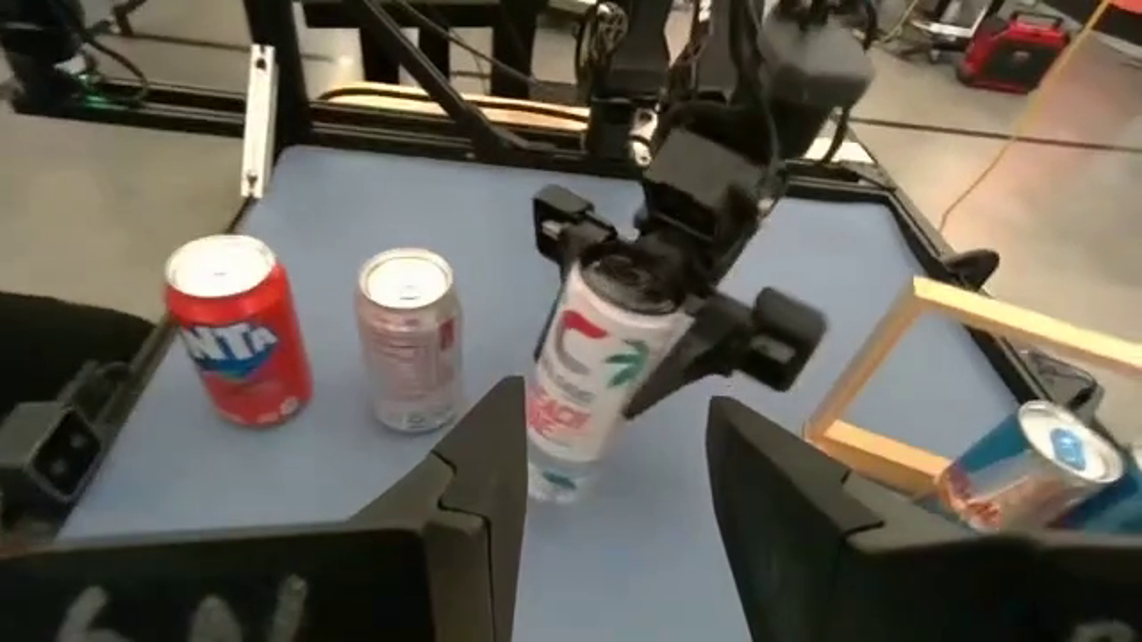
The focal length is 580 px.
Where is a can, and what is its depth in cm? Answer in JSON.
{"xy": [227, 282], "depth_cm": 32.5}
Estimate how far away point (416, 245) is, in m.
0.601
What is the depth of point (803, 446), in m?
0.083
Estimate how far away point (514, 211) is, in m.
0.683
